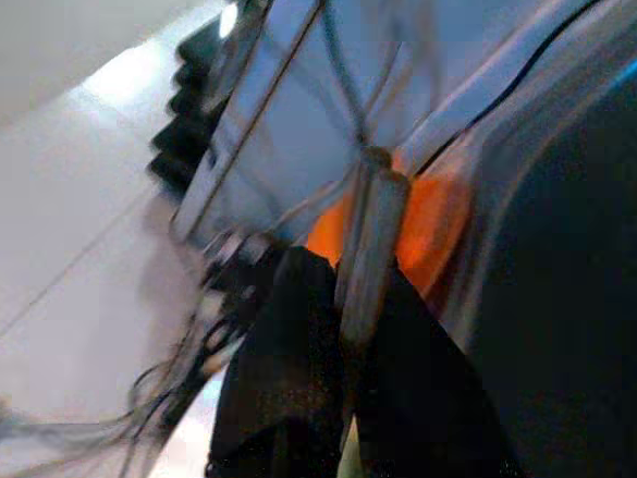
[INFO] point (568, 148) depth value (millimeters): 299
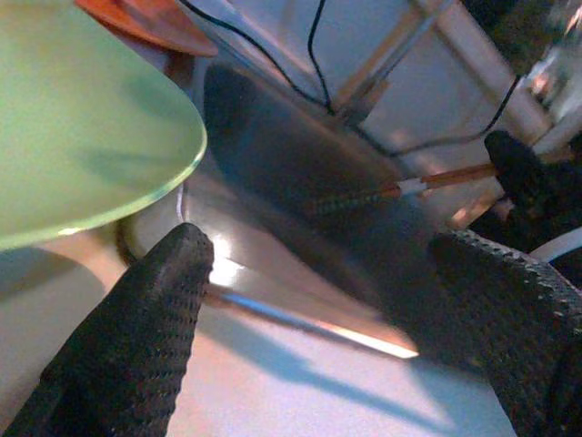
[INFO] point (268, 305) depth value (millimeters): 154
